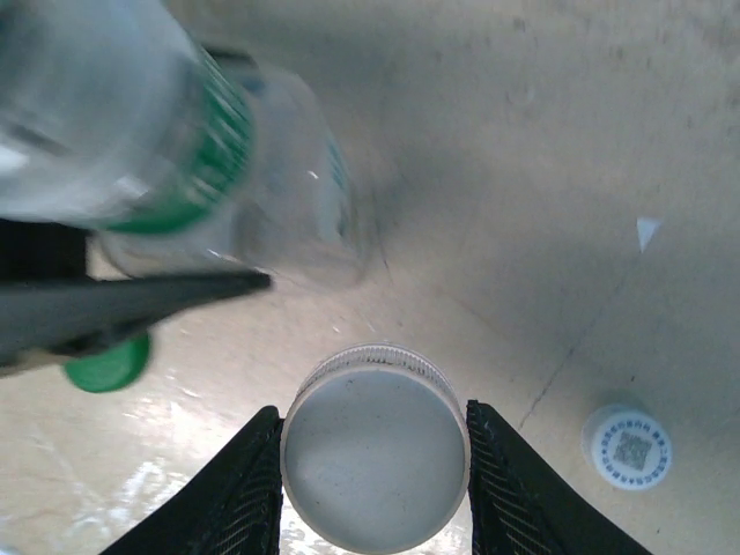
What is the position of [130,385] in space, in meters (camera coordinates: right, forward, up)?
(-0.111, 0.208, -0.051)

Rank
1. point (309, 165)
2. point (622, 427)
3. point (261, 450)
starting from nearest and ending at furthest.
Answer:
point (261, 450) < point (309, 165) < point (622, 427)

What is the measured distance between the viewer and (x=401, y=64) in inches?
8.18

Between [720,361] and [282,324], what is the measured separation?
182mm

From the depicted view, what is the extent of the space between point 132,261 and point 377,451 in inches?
2.77

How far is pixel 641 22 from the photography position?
19.6 centimetres

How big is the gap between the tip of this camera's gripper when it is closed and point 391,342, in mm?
103

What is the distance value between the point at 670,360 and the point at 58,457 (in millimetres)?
275

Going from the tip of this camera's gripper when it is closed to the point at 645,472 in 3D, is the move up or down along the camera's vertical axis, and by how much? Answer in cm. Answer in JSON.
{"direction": "down", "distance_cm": 4.2}

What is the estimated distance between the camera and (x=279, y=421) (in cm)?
8.7

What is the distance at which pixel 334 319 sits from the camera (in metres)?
0.201

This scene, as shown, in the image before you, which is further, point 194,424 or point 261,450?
point 194,424

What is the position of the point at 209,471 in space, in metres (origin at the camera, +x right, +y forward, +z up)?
(-0.024, 0.067, -0.029)

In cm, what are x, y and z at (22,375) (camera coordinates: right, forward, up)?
(-16.8, 21.6, -4.8)

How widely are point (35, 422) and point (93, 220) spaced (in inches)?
7.95

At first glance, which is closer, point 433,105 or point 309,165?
point 309,165

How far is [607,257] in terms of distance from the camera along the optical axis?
18.9cm

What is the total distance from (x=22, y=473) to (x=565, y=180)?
28.3 centimetres

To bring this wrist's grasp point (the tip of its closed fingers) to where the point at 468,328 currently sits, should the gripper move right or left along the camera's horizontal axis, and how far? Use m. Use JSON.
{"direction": "right", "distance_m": 0.041}

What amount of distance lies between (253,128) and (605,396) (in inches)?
6.76

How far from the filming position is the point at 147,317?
0.112 meters

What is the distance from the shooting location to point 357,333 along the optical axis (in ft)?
0.652

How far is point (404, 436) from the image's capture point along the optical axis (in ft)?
0.285

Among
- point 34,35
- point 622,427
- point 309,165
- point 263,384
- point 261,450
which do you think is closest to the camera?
point 34,35

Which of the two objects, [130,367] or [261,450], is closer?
[261,450]

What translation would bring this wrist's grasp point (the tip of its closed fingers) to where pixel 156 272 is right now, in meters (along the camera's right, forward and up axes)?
(-0.053, 0.013, 0.033)

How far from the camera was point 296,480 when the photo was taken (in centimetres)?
8.8
